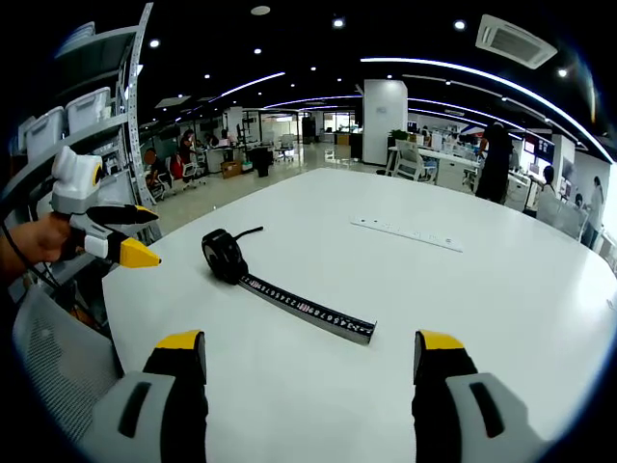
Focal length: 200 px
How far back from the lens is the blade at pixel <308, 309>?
27 cm.
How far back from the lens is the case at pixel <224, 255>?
31 cm.
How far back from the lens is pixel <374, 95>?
432 cm.
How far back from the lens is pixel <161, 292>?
31 cm.
